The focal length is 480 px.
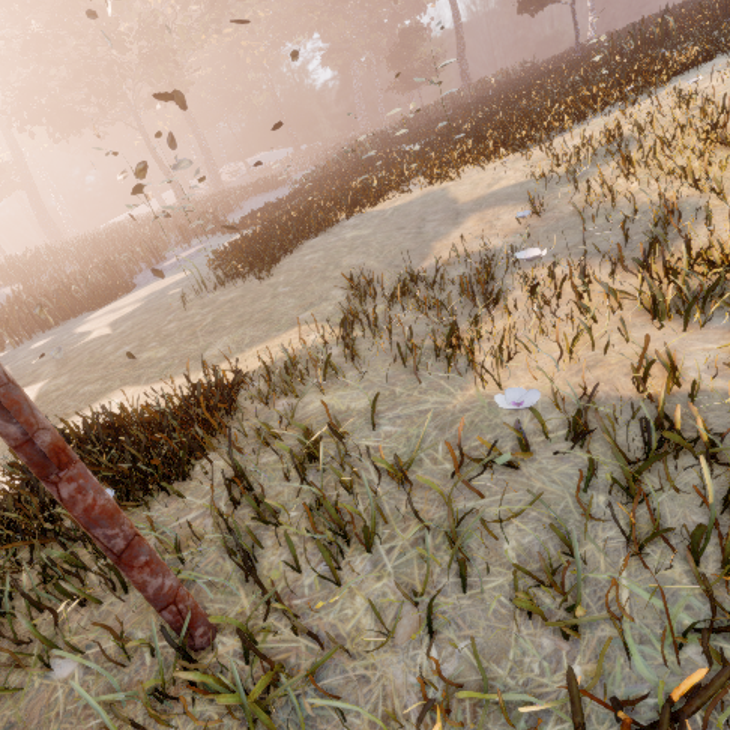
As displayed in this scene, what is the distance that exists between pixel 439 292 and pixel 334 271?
9.14 ft

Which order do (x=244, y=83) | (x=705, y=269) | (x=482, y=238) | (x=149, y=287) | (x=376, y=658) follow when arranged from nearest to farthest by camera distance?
(x=376, y=658), (x=705, y=269), (x=482, y=238), (x=149, y=287), (x=244, y=83)

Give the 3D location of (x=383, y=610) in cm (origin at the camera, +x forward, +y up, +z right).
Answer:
(216, -115, 8)

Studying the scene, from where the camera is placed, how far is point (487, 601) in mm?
2037

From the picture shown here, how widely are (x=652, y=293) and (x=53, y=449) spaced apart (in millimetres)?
4406

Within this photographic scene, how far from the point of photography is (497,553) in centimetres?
224

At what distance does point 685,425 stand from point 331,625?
226cm

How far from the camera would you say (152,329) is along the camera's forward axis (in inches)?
371

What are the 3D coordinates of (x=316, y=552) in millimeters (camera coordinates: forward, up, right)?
(2609, -1058, -279)

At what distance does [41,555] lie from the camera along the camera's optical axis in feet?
9.01

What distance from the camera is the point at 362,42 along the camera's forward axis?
6321 cm

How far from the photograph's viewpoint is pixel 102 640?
2425 mm

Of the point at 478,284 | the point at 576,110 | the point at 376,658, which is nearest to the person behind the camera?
the point at 376,658

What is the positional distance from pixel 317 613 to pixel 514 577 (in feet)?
3.17

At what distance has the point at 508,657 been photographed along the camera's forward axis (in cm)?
181

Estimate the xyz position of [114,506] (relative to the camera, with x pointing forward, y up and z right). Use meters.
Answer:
(1.94, -0.61, -1.07)

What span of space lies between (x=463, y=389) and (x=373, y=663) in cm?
232

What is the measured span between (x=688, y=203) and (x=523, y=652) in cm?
619

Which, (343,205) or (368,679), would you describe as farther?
(343,205)

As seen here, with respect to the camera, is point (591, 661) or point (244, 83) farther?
point (244, 83)

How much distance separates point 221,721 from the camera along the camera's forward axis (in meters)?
1.87

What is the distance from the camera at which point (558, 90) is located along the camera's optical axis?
17138 mm

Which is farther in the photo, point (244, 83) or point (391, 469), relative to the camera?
point (244, 83)
